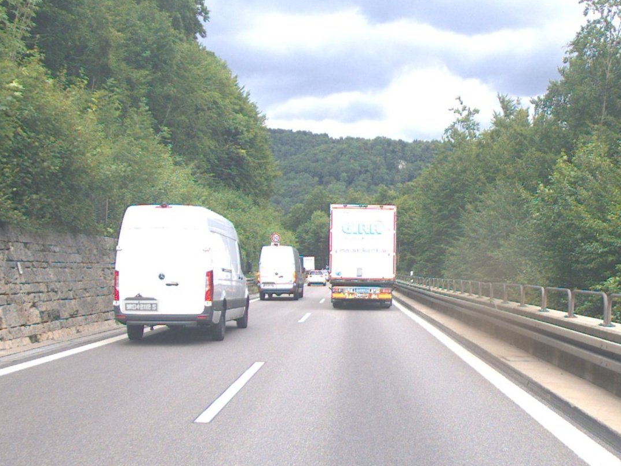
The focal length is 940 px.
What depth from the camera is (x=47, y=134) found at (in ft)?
68.3

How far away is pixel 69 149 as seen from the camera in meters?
21.0

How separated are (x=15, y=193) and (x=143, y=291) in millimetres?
3576

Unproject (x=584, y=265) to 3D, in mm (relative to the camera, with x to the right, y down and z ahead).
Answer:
(8915, 997, 29838)

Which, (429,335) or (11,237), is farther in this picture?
(429,335)

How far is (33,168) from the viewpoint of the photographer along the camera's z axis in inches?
780

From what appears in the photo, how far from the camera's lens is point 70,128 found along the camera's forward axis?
2149 centimetres

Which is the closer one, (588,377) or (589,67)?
(588,377)

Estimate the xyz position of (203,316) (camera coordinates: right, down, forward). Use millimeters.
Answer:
(-1961, 1459, 17379)

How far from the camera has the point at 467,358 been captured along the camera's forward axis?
53.5 ft

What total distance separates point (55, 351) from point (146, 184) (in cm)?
1311

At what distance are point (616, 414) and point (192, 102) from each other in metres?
72.3

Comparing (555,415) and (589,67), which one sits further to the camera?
(589,67)

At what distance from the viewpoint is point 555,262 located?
3540cm

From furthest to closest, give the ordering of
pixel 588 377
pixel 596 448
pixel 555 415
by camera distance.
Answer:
pixel 588 377, pixel 555 415, pixel 596 448

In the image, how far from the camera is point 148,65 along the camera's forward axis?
76.3m

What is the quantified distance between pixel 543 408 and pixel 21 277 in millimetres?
11773

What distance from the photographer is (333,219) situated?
3531 centimetres

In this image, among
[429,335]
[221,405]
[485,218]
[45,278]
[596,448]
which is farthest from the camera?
[485,218]

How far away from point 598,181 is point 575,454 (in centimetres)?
2452

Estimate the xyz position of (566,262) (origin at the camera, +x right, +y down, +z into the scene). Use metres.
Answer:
(9.31, 1.01, 33.43)

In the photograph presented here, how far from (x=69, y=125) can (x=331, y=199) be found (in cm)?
1519

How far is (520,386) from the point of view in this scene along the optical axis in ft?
40.5
